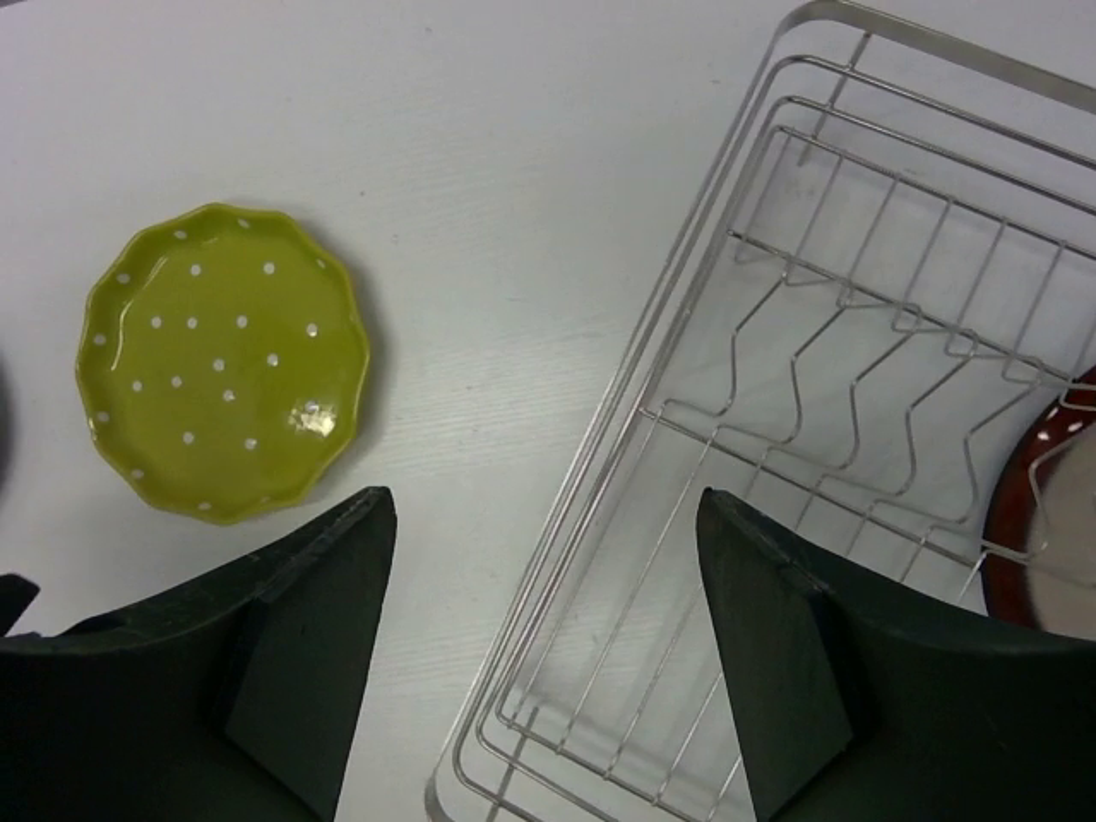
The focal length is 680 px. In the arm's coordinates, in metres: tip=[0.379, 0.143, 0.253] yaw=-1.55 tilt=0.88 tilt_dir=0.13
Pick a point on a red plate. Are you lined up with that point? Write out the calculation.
Red plate: pixel (1036, 533)
Spot straight below the gripper: (607, 451)
Offset right in the picture ≈ 0.219 m
Offset up in the picture ≈ -0.042 m
Picture right, in the arm's axes = (cos(yaw), sin(yaw)) = (cos(-1.55), sin(-1.55)) = (0.021, -1.000)
Picture up, in the arm's axes = (-sin(yaw), cos(yaw)) = (1.000, 0.021)
Move = offset right · picture right + offset up · picture up = 0.219 · (0.021, -1.000) + (-0.042) · (1.000, 0.021) = (-0.037, -0.220) m
New position = tip + move = (0.379, 0.143) + (-0.037, -0.220) = (0.342, -0.077) m
Distance to move = √((-0.037)² + (-0.220)²) = 0.223 m
Lined up (within 0.02 m)? 0.223 ≥ 0.02, so no
